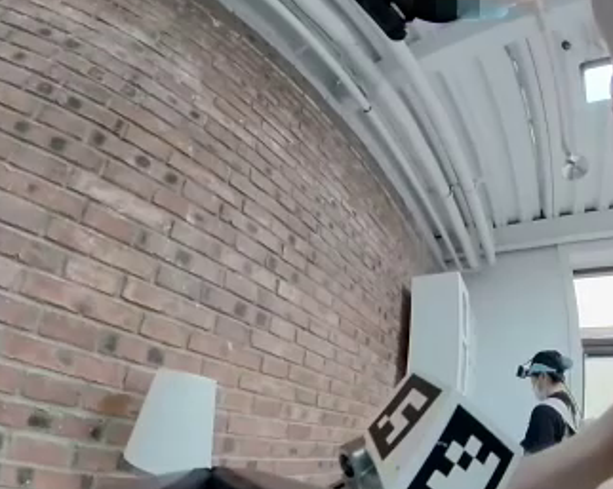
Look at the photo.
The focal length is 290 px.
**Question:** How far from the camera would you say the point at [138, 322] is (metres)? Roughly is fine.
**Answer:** 0.50

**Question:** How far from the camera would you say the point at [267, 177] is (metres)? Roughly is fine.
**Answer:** 0.98

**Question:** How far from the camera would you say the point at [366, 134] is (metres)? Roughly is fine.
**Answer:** 1.84

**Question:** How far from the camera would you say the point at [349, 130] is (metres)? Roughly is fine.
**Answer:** 1.73

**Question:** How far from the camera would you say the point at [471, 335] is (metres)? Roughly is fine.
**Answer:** 1.85

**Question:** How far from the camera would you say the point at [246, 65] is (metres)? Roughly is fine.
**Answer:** 1.10

